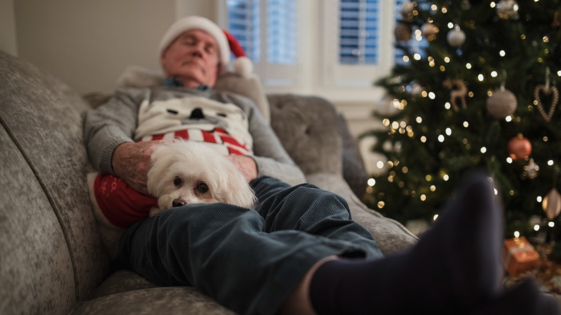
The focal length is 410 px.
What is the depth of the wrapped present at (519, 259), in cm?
207.4
